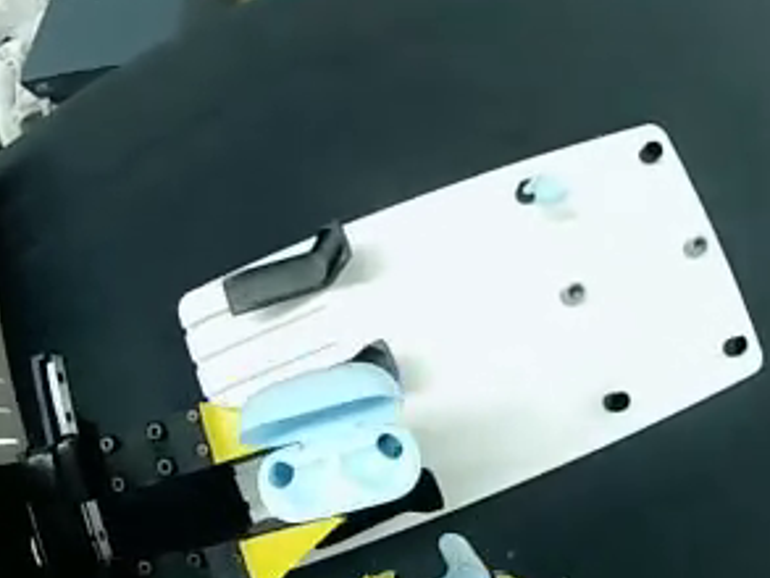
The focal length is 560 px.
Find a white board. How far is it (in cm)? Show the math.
Pixel: (516, 311)
Opposite edges: (415, 200), (526, 478)
Size in pixels = √((526 − 415)² + (478 − 200)²) = 299 px
Actual size ≈ 15.8 cm
Distance = focal length × actual size ÷ size in pixels = 560 × 15.8 ÷ 299 = 29.6 cm
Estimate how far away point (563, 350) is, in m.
0.28
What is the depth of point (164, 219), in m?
0.29
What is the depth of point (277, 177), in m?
0.29
